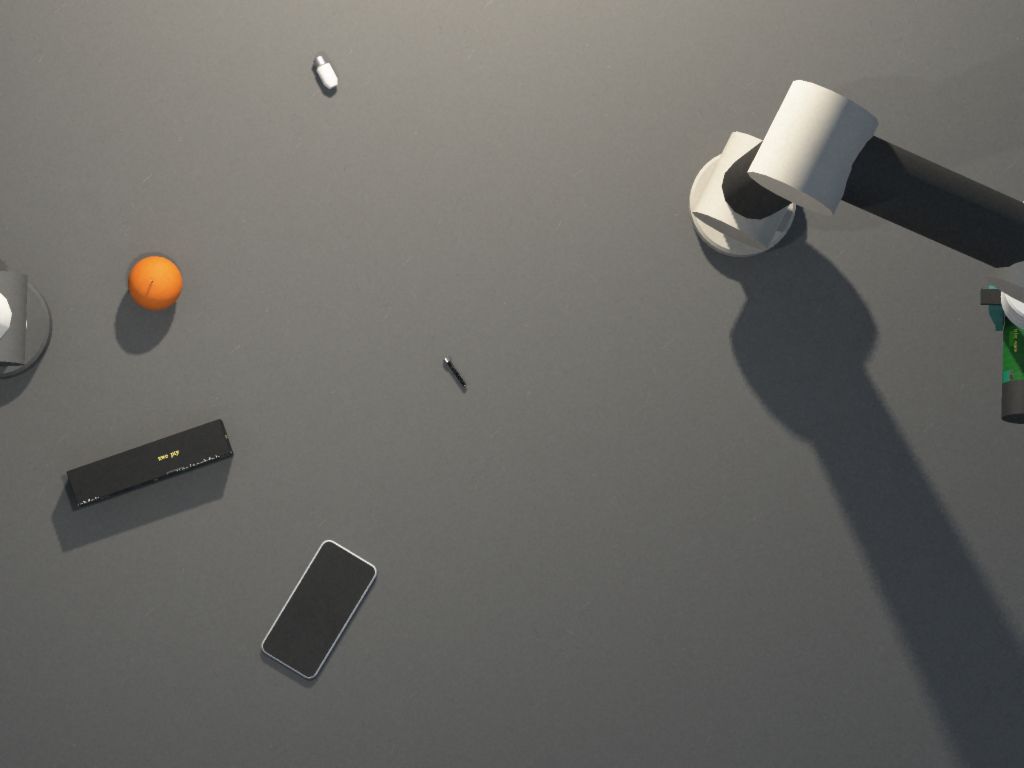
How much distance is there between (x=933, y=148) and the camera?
397.6 cm

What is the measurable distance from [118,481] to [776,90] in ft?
3.101

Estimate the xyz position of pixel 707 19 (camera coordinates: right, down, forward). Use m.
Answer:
(0.243, -0.454, 3.987)

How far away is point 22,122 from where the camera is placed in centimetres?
397.8

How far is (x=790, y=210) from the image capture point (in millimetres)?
3936

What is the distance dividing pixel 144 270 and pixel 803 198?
0.947 metres

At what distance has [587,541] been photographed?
3.944 metres

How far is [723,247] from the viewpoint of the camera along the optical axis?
12.904 ft

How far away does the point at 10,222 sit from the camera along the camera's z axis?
3970 mm

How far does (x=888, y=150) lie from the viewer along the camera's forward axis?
334.7cm

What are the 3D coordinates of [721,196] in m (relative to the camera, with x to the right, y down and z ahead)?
(0.248, -0.222, 3.790)

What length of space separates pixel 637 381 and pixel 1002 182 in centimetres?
51.6

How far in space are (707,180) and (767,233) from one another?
0.167m

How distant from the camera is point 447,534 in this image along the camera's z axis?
12.942 feet
